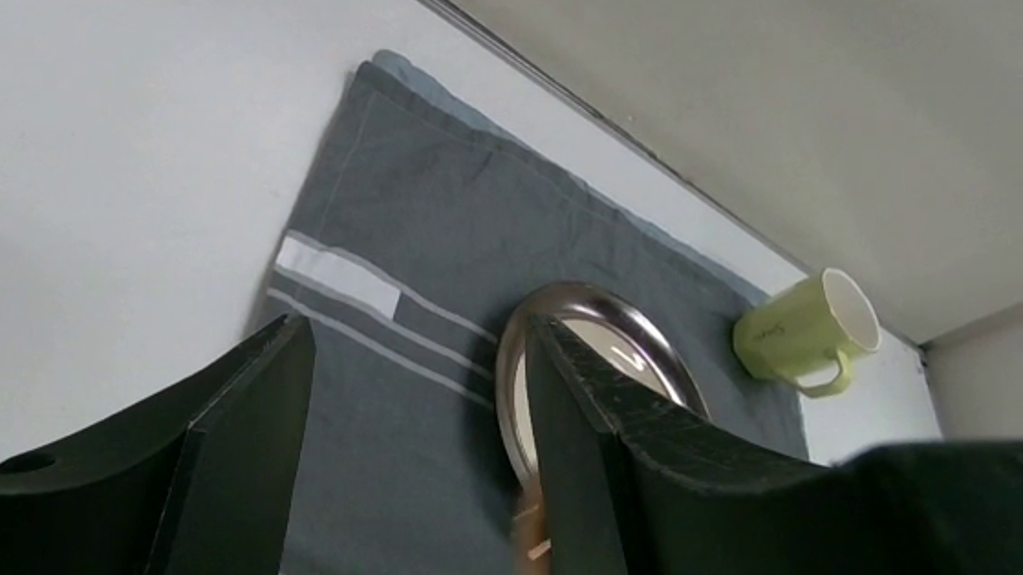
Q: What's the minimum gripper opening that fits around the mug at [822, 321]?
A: 12.4 centimetres
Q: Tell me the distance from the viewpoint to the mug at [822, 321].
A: 62.4 centimetres
